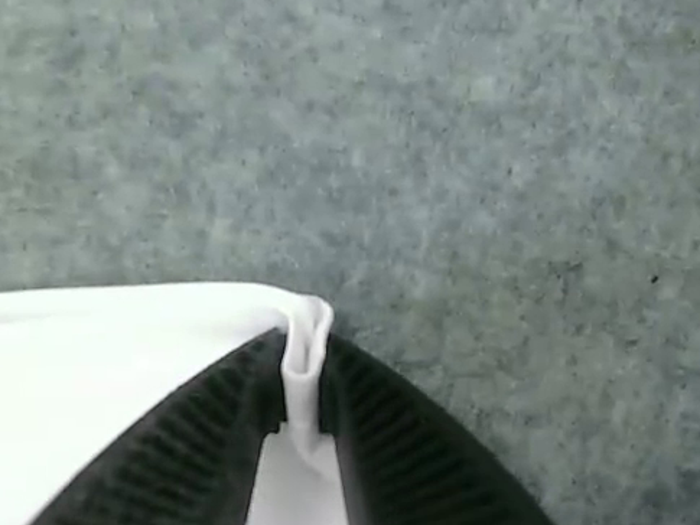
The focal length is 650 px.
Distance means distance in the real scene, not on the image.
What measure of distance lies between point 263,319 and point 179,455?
3.6 centimetres

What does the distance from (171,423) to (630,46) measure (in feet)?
0.359

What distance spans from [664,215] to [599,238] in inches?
0.54

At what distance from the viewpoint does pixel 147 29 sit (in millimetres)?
122

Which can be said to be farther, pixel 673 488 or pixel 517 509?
pixel 673 488

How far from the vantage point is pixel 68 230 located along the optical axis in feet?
0.397

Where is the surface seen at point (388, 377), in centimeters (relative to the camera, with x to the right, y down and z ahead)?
(0.7, 2.0, 11.3)

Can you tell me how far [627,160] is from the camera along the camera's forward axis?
0.425 ft

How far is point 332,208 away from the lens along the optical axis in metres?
0.125

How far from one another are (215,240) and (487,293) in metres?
0.053

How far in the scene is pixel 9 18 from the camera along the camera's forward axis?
120 mm

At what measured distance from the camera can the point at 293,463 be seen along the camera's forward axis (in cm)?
12.3

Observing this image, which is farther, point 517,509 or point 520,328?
point 520,328

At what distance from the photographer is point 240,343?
0.405ft

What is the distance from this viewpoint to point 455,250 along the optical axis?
0.416ft

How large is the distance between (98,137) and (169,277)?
29mm

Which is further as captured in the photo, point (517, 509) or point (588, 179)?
point (588, 179)

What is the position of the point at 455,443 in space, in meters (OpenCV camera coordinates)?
(0.016, 0.027, 0.098)

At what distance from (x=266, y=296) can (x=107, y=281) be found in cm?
3.0

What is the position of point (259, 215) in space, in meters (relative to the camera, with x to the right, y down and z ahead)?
(-0.017, -0.009, 0.124)

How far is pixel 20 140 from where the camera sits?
0.395 feet
